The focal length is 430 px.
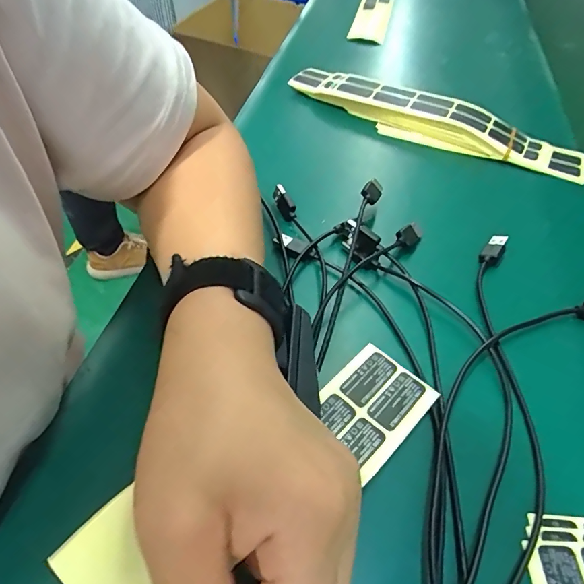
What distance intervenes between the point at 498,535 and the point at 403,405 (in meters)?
0.075

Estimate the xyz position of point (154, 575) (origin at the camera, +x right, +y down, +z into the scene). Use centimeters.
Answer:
(-3.8, 7.8, 11.5)

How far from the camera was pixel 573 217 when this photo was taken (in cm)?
41.7

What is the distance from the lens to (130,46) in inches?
8.23

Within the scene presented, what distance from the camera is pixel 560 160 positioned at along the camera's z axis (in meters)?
0.411

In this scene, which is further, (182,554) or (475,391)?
(475,391)

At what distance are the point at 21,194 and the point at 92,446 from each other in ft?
0.427

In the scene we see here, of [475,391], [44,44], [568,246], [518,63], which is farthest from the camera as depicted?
[518,63]

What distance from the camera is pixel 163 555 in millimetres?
115

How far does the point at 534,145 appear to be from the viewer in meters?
0.408

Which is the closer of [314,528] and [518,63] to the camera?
[314,528]

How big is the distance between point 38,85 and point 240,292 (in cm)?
11.7

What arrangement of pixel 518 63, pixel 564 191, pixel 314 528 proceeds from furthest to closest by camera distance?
pixel 518 63 > pixel 564 191 > pixel 314 528

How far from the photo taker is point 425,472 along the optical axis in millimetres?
217

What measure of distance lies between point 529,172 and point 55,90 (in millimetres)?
390

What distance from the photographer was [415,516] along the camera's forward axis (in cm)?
20.3

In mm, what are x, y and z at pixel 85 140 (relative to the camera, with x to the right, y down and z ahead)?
(-95, -70, 201)

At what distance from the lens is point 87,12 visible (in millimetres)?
191

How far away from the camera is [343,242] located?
32.1cm

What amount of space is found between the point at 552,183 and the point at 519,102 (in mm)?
292

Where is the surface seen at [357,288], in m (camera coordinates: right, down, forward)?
(0.046, -0.002, 0.299)

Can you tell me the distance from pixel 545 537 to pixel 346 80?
0.439 m

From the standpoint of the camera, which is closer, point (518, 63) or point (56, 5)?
point (56, 5)
